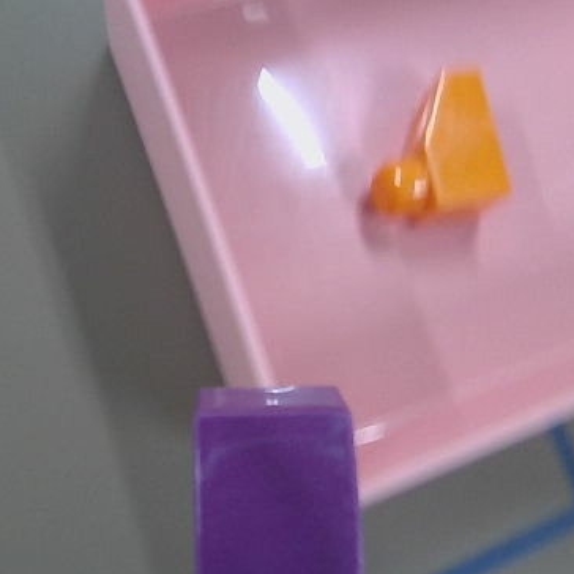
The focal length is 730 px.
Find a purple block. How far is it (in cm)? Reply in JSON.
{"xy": [279, 536], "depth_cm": 12.7}
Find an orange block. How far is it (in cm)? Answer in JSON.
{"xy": [451, 171], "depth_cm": 34.0}
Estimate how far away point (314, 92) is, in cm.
37.2
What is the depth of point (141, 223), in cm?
34.4
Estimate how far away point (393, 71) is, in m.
0.383
